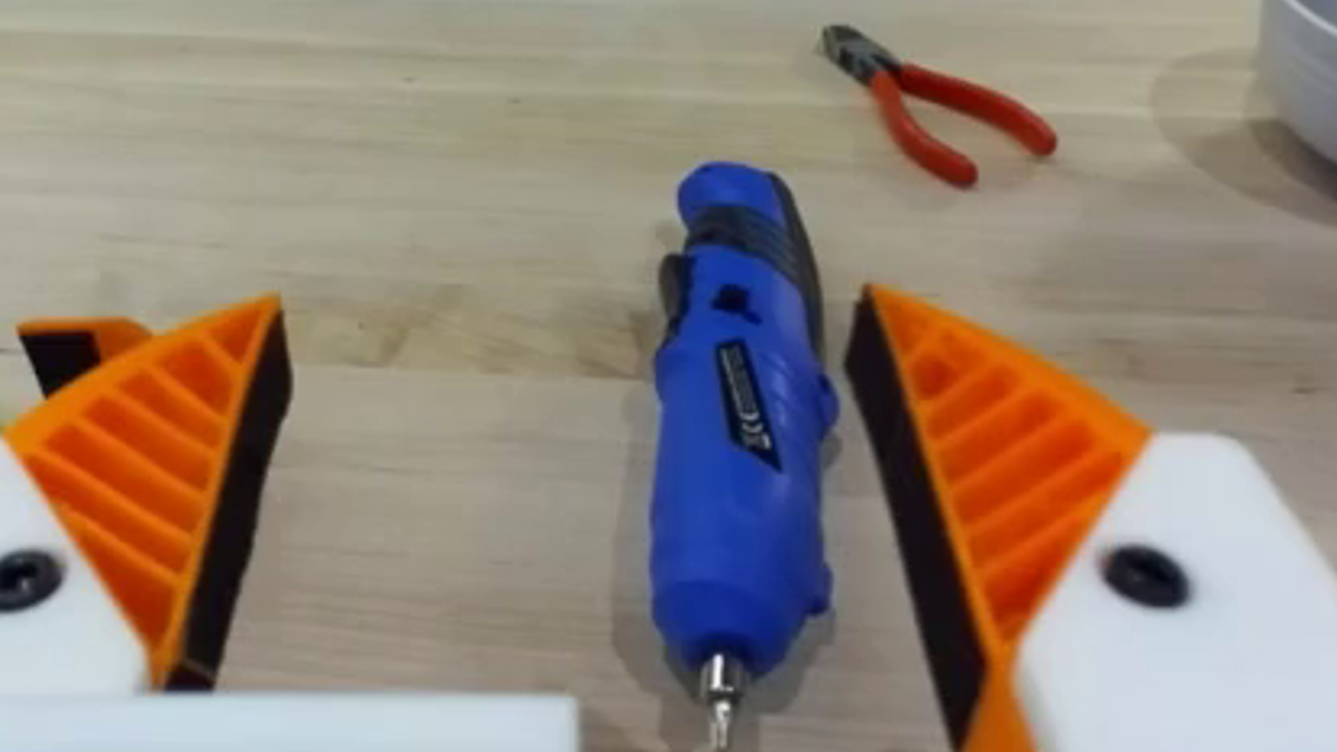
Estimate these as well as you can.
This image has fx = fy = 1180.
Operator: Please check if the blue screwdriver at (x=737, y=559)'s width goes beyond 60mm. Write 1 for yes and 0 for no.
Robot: 0
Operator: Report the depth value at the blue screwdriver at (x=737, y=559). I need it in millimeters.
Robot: ~294mm
